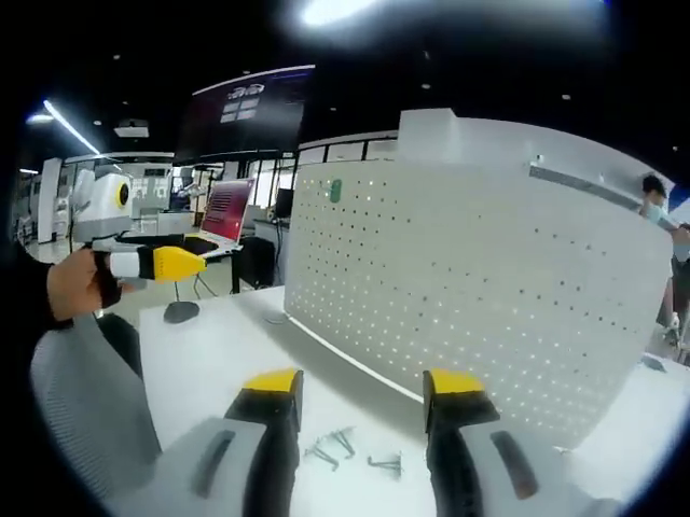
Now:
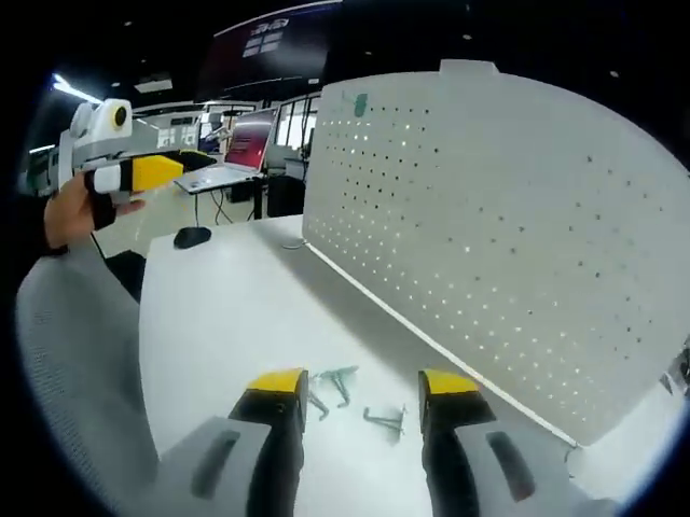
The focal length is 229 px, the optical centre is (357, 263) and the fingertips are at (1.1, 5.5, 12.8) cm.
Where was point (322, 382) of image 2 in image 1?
[328, 441]
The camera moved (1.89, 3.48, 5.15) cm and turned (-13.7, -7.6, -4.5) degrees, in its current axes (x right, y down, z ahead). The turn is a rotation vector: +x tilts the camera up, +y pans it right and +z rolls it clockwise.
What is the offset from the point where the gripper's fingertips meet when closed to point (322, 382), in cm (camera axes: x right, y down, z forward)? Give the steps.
Match in image 1: (328, 441)
Lens distortion: too large to triangulate
Depth ≈ 23.0 cm
Right of the camera ≈ -3.9 cm
Down from the camera ≈ 13.4 cm
Offset = (right, down, depth) − fingertips = (-3.9, 13.4, 23.0) − (1.1, 5.5, 12.8) = (-5.0, 7.9, 10.2) cm
Between the fingers? no
